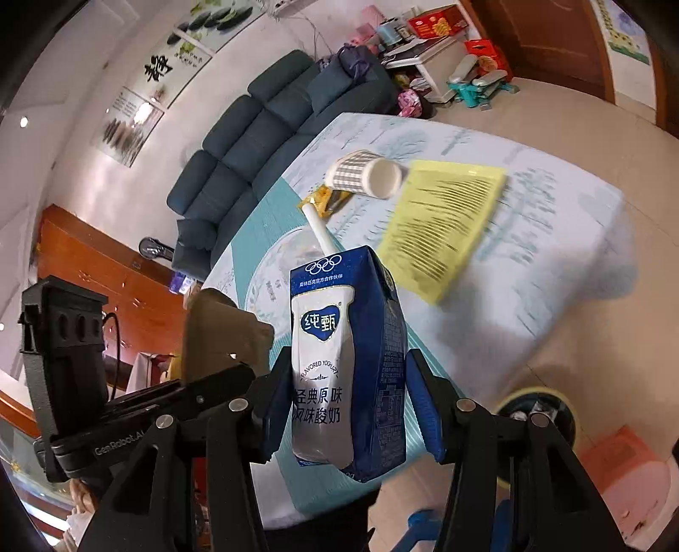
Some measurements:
Depth estimate for the orange snack wrapper, please. Round it. Answer in a sentence. (Use "can't see it" if it's out of view.)

Seen from the camera, the orange snack wrapper lies at a depth of 39 cm.

Depth reading at the grey-striped white paper cup? Round it. Answer in a sentence. (Use "can't see it" if it's out of view.)

The camera's distance to the grey-striped white paper cup comes out to 31 cm.

Which is farther out, the surface at column 244, row 142 or the yellow printed paper sheet? Answer in a sentence. (Use "can't see it" if it's out of view.)

In terms of distance to the camera, between the surface at column 244, row 142 and the yellow printed paper sheet the larger belongs to the surface at column 244, row 142.

Between the surface at column 159, row 204 and the surface at column 220, row 86, what's closest to the camera? Answer in a sentence.

When the surface at column 159, row 204 and the surface at column 220, row 86 are compared by distance to the camera, the closer is the surface at column 220, row 86.

